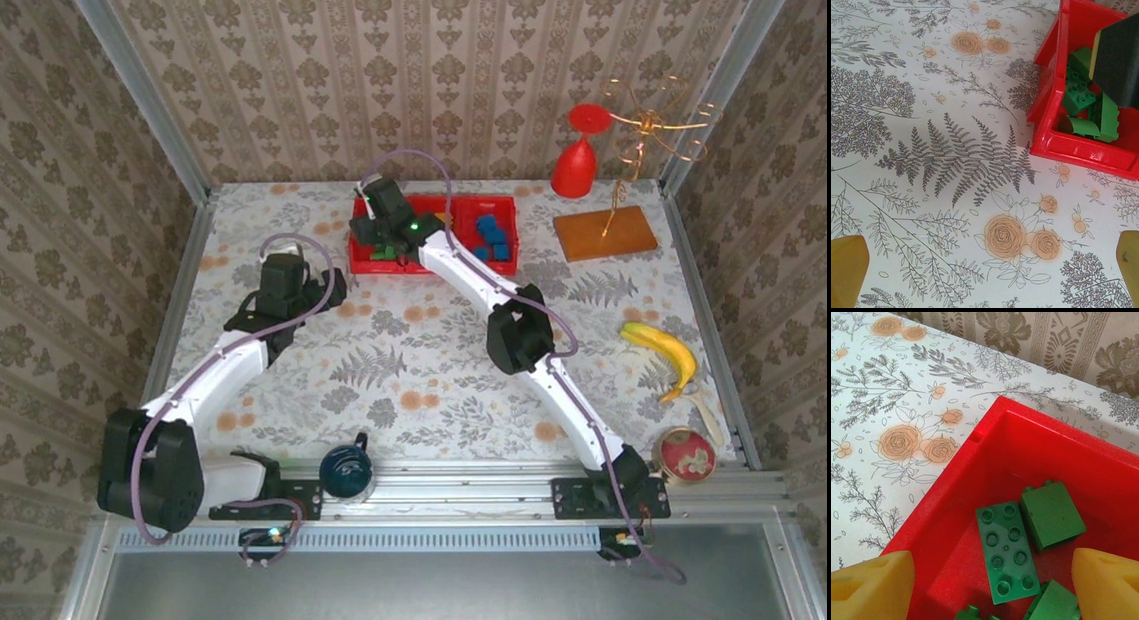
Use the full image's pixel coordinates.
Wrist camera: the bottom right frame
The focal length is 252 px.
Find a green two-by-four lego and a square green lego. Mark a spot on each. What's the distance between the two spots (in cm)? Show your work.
Green two-by-four lego: pixel (1007, 552), depth ≈ 16.7 cm
Square green lego: pixel (1053, 515), depth ≈ 16.7 cm
Gap across the image ≈ 3.9 cm
Depth gap = 16.7 - 16.7 = 0.0 cm
Total distance = sqrt(gap across the image^2 + depth gap^2) = sqrt(3.9^2 + 0.0^2) = 3.9 cm
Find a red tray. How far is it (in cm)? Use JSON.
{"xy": [944, 518], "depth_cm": 14.0}
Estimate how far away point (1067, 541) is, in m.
0.181
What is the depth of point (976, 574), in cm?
18.1
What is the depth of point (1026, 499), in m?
0.173
